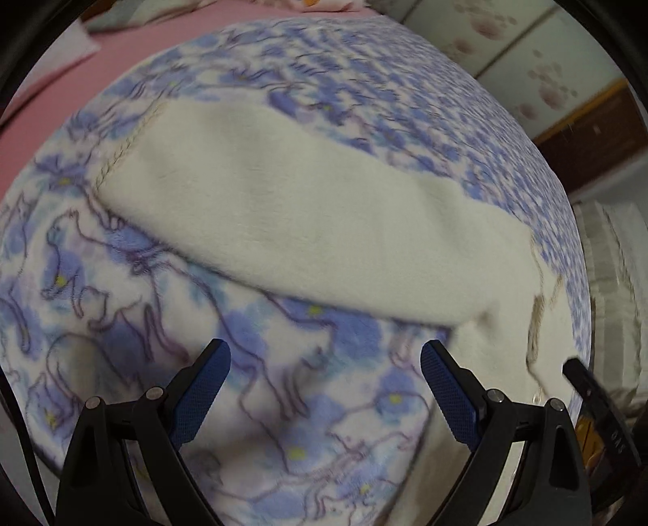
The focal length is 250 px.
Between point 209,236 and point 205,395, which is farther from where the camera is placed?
point 209,236

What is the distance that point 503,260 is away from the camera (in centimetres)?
29.9

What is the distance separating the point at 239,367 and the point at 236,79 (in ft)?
1.016

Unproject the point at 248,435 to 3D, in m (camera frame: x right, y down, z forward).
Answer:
(-0.051, 0.111, 0.141)

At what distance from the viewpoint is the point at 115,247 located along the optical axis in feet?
0.459

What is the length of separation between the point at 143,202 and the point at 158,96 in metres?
0.151

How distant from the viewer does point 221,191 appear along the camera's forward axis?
0.180 metres

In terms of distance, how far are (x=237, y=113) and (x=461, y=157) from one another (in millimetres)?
380

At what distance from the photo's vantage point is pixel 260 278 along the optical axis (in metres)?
0.176

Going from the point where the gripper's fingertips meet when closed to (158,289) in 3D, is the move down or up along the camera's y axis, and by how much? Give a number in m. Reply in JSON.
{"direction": "up", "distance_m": 0.024}

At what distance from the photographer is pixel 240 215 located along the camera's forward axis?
0.181 meters

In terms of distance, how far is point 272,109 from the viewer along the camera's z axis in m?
0.208

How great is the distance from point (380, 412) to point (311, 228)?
0.164m

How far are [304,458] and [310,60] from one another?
504 mm

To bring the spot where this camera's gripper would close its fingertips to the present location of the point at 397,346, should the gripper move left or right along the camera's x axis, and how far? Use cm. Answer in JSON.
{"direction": "right", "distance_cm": 6.6}

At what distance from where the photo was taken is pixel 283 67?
0.257m

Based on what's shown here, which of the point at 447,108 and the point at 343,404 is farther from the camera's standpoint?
the point at 447,108

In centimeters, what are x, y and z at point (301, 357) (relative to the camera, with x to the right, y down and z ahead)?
(-1.5, 5.9, 17.2)

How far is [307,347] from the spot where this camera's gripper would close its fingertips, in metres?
0.050

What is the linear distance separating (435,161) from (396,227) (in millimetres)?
183

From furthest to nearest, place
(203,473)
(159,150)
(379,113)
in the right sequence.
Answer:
(379,113)
(159,150)
(203,473)

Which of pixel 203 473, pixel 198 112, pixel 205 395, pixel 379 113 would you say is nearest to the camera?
pixel 205 395

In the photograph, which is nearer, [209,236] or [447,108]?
[209,236]

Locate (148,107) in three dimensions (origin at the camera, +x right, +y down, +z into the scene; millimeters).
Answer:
(-184, -178, 170)

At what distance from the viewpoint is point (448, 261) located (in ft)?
0.804

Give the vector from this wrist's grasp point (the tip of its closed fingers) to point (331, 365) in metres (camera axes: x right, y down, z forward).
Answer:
(0.007, 0.033, 0.047)

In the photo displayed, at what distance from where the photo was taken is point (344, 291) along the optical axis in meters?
0.197
